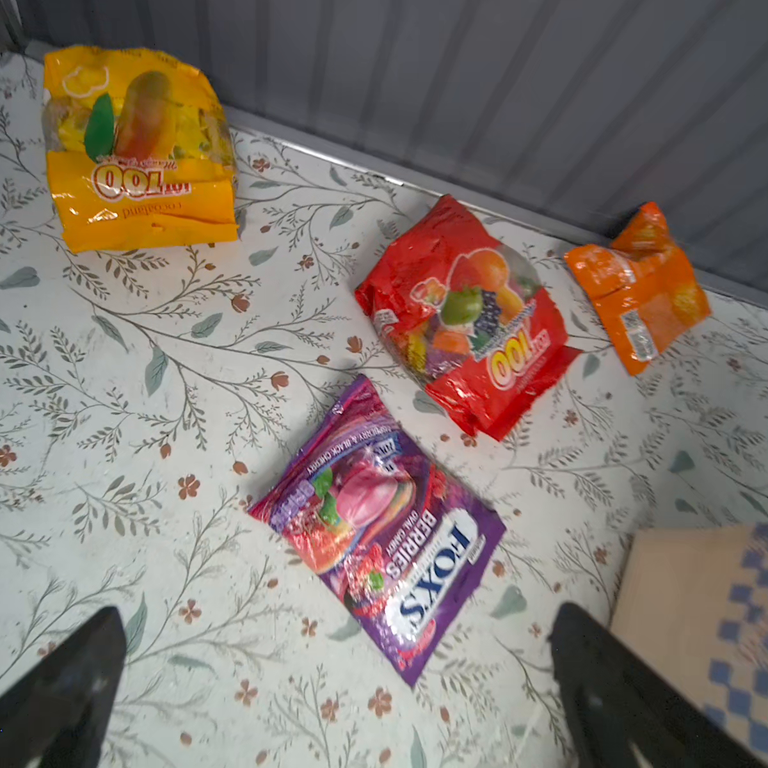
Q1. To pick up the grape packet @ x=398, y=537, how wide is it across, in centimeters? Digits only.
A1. 16.2

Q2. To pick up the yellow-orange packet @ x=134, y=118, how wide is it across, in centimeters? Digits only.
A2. 14.0

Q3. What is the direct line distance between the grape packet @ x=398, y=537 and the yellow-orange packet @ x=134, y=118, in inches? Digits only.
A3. 14.5

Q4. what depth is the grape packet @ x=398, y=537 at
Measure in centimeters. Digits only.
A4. 31.3

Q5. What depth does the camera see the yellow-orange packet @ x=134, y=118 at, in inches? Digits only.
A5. 13.6

